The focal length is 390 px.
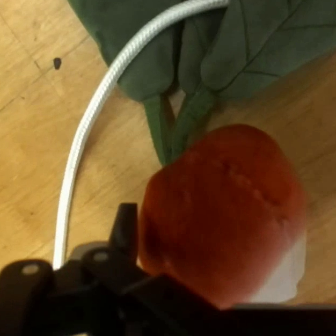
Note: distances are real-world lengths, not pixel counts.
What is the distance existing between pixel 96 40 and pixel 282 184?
11.8cm

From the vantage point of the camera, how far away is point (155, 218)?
0.155 m

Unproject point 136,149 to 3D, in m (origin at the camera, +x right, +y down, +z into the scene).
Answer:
(-0.017, -0.011, 0.216)

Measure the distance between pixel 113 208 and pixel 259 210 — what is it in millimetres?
105

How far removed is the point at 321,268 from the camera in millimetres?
208

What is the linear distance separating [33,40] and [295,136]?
151 millimetres

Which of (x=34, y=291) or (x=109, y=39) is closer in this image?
(x=34, y=291)

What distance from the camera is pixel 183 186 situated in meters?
0.150

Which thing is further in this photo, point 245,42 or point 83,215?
point 83,215

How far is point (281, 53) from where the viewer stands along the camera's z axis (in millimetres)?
165

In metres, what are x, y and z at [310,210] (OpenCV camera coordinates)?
(0.074, 0.022, 0.204)

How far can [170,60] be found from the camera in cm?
18.7

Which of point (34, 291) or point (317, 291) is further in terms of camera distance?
point (317, 291)

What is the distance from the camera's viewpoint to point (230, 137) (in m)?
0.158

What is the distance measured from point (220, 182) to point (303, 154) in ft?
0.247

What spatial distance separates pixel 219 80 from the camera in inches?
6.75

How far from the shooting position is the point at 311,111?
19.6 cm
